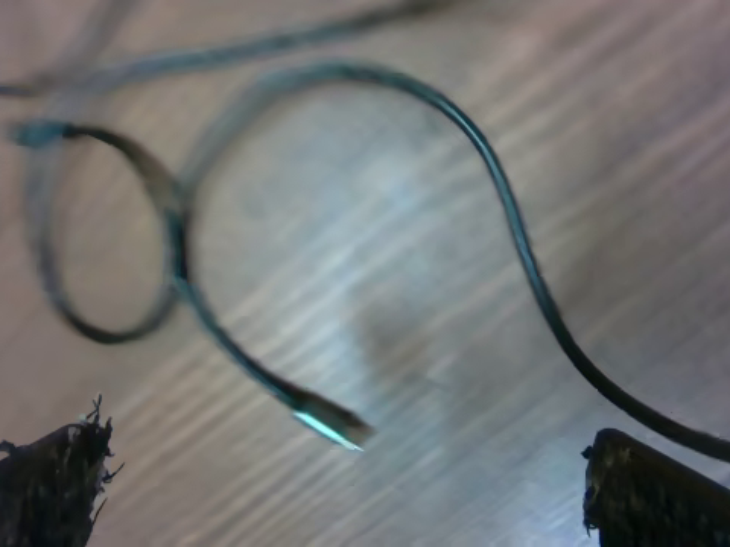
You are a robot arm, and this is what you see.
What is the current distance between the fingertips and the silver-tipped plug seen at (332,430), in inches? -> About 4.6 in
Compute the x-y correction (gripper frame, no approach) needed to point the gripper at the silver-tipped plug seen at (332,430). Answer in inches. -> Left 0.3 in, down 3.0 in
